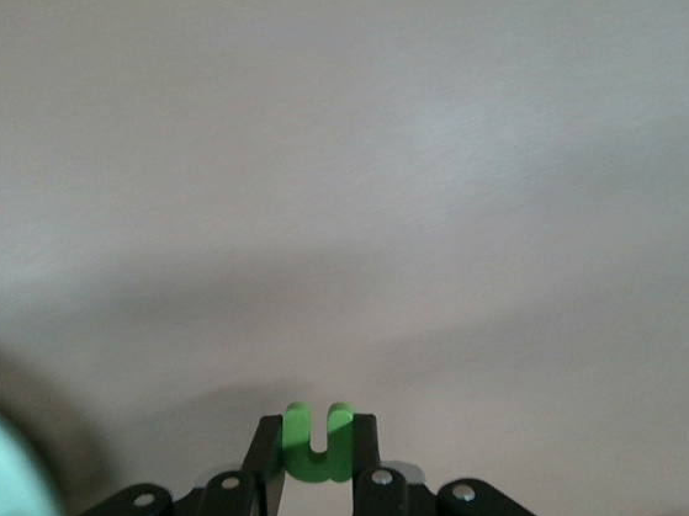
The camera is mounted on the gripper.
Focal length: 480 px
From the camera's point of view, is the green letter at [313, 466] or the spot at [324, 235] farther away? The spot at [324, 235], it's more distant.
Not the pixel distance, the real one: how far is the green letter at [313, 466] from the spot at [609, 288], in cm? About 15.9 cm, straight-line.
I'd like the distance from the camera to the spot at [270, 392]. I need it in cm. 21.9 cm, roughly.
What depth would a depth sensor at the camera report for the spot at [158, 318], in cm? It's about 21.6 cm away.
Could you estimate how far the spot at [253, 362] is from the camera, in cm? Somewhere near 21.8 cm.
how far away is the spot at [25, 365] from the camera in this shot
I need it in cm. Close to 21.7 cm.
For the log: distance between the spot at [338, 108] and the spot at [25, 365], in cm? approx 18.3 cm
